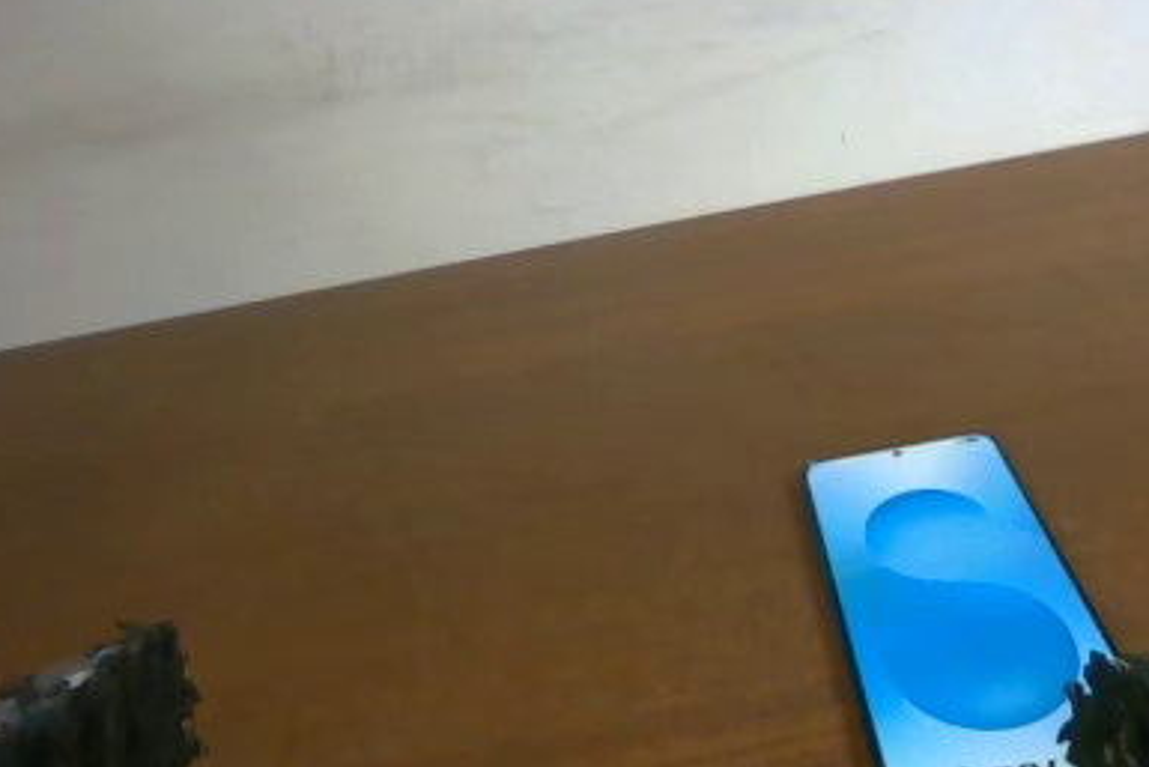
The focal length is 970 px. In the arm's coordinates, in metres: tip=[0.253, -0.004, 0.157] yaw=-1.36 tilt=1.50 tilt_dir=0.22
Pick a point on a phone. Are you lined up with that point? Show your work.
Phone: pixel (971, 631)
Where the gripper would land if it went straight down: below the image
Error right in the image ≈ 0.069 m
Error up in the image ≈ 0.151 m
Image right, in the arm's axes = (cos(yaw), sin(yaw)) = (cos(-1.36), sin(-1.36)) = (0.209, -0.978)
Image up, in the arm's axes = (-sin(yaw), cos(yaw)) = (0.978, 0.209)
Move = error right × image right + error up × image up = 0.069 × (0.209, -0.978) + 0.151 × (0.978, 0.209) = (0.162, -0.036) m
Target = tip + move = (0.253, -0.004) + (0.162, -0.036) = (0.415, -0.040) m
Distance to move = √(0.162² + (-0.036)²) = 0.166 m
Lined up (within 0.02 m)? 0.166 ≥ 0.02, so no
